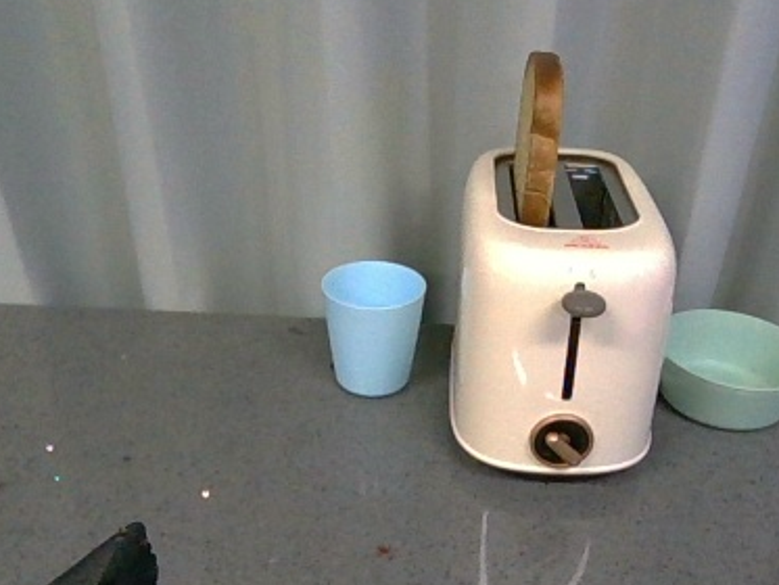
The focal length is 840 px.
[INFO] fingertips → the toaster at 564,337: 40.2 cm
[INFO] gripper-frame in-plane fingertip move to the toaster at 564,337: right by 7.7 cm / down by 15.5 cm
